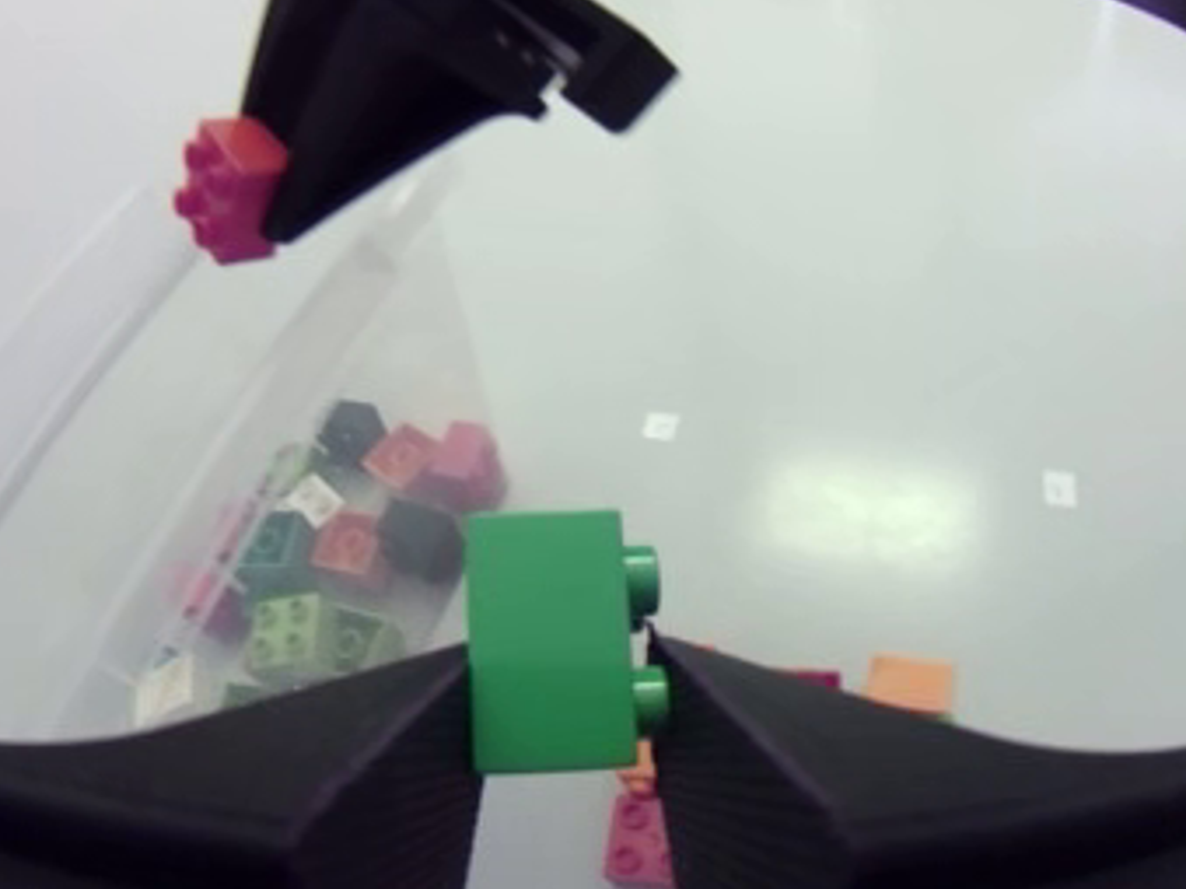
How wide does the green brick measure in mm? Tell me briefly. Around 19 mm, I'd say.
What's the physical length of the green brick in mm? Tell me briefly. That's around 30 mm.
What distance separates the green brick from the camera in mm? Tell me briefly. Around 88 mm.
